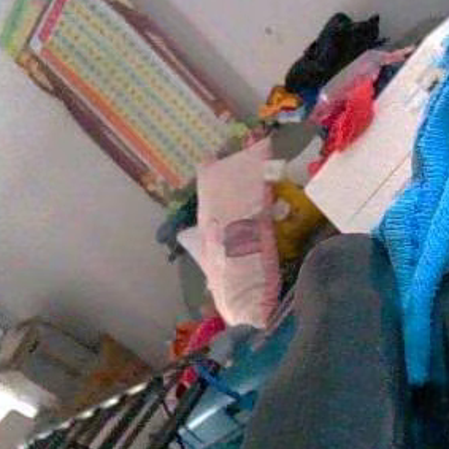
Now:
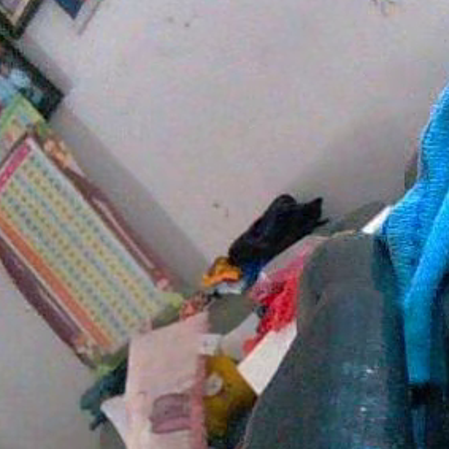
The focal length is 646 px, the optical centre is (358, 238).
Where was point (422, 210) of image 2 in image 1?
on the gripper
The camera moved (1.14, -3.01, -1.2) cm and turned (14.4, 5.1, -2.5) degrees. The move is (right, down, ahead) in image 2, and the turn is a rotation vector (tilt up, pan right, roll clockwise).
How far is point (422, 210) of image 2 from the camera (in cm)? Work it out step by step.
Same point in image 1: it moves with the camera, so can't triangulate
Depth ≈ 9.0 cm
